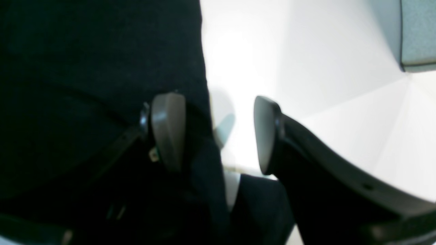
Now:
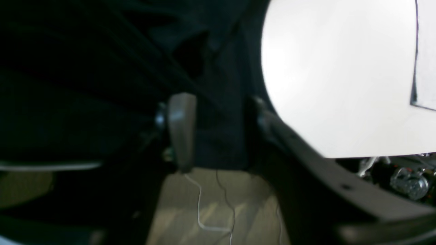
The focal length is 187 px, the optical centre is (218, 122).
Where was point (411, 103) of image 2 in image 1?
out of view
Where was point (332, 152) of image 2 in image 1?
out of view
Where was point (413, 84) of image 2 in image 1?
out of view
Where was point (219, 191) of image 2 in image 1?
out of view
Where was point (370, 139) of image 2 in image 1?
out of view
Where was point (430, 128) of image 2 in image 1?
out of view
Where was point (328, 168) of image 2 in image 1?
on the gripper
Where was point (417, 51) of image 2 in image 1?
out of view
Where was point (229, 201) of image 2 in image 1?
out of view
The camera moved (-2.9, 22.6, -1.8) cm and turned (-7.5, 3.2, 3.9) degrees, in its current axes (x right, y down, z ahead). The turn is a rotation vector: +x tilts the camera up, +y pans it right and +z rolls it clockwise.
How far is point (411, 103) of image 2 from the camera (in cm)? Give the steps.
In image 1: out of view, so can't triangulate
Depth ≈ 28.5 cm
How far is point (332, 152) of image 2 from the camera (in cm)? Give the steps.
In image 1: out of view, so can't triangulate
Depth ≈ 22.9 cm
